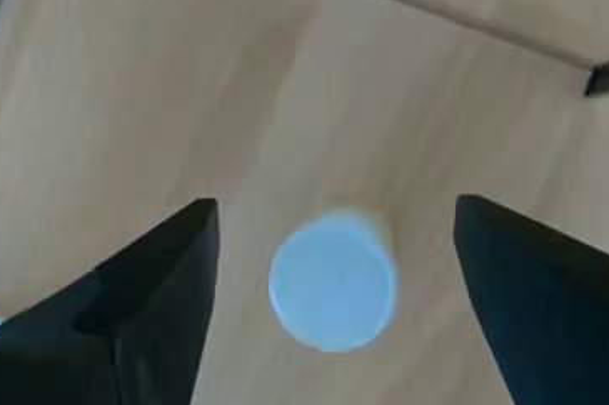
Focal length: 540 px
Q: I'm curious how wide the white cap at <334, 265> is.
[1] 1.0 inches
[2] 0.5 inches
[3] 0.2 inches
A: 1
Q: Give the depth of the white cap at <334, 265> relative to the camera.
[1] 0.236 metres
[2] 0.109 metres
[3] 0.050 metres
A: 2
